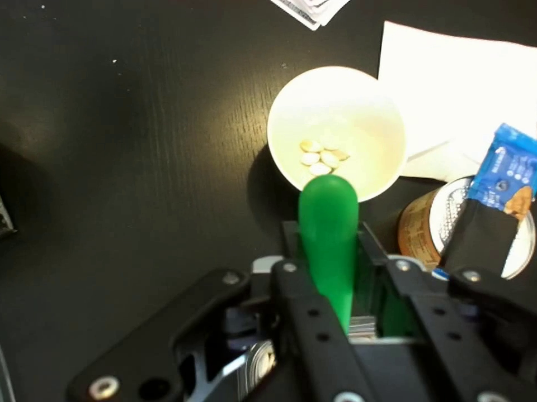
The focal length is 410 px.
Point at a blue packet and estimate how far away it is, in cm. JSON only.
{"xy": [520, 158], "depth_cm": 31.7}
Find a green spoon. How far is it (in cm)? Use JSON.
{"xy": [329, 197], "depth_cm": 14.7}
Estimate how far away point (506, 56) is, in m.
0.42
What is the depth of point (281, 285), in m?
0.12
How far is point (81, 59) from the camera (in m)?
0.39
